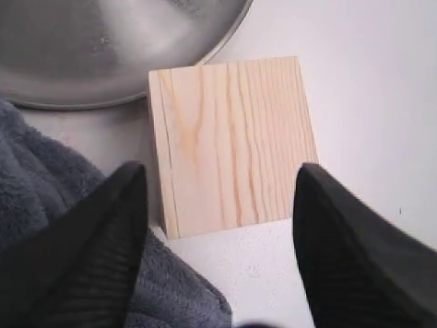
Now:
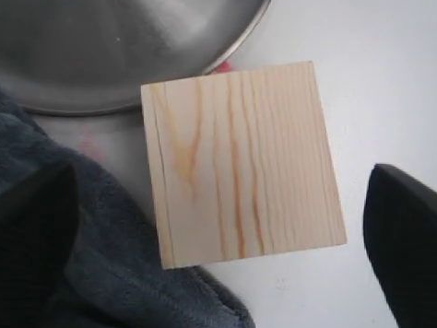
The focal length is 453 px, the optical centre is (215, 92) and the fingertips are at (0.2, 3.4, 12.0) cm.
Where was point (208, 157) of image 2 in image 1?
[210, 138]
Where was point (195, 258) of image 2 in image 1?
[198, 229]
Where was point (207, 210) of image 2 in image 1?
[209, 185]
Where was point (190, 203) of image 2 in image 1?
[194, 178]
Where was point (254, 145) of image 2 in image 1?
[250, 127]
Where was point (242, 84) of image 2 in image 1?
[239, 73]
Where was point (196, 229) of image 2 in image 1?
[199, 202]
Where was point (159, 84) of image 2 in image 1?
[166, 70]
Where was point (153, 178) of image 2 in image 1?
[159, 157]
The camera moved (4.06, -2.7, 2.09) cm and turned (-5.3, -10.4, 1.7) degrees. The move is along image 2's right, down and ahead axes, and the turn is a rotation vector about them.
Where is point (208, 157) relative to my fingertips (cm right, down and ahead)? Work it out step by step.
Same point in image 1: (210, 138)
Lens distortion: small
Without the rotation = (210, 138) rotated by (5.3, 10.4, -1.7) degrees = (294, 95)
Shift in x = 294 − 208 = 86 px
Pixels from centre = 294 − 215 = 79 px
Depth = (focal length × move right − pixels from centre × move ahead) ÷ shift = (453 × 4.06 − 79 × 2.09) ÷ 86 = (1839.18 − 165.11) ÷ 86 = 1674.07 ÷ 86 = 19.5 cm
Right of the camera = (x − centre x) × depth ÷ focal length = (208 − 215) × 19.5 ÷ 453 = -0.3 cm
Down from the camera = (y − centre y) × depth ÷ focal length = (157 − 92) × 19.5 ÷ 453 = 2.8 cm
Offset = (right, down, depth) − fingertips = (-0.3, 2.8, 19.5) − (0.2, 3.4, 12.0) = (-0.5, -0.6, 7.5) cm
Between the fingers? no
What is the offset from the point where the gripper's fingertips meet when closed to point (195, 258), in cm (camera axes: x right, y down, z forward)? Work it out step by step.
Same point in image 1: (198, 229)
Lens distortion: small
Without the rotation = (198, 229) rotated by (5.3, 10.4, -1.7) degrees = (284, 185)
Shift in x = 284 − 195 = 89 px
Pixels from centre = 284 − 215 = 69 px
Depth = (focal length × move right − pixels from centre × move ahead) ÷ shift = (453 × 4.06 − 69 × 2.09) ÷ 89 = (1839.18 − 144.21) ÷ 89 = 1694.97 ÷ 89 = 19.0 cm
Right of the camera = (x − centre x) × depth ÷ focal length = (195 − 215) × 19.0 ÷ 453 = -0.8 cm
Down from the camera = (y − centre y) × depth ÷ focal length = (258 − 92) × 19.0 ÷ 453 = 7.0 cm
Offset = (right, down, depth) − fingertips = (-0.8, 7.0, 19.0) − (0.2, 3.4, 12.0) = (-1.0, 3.6, 7.0) cm
Between the fingers? no
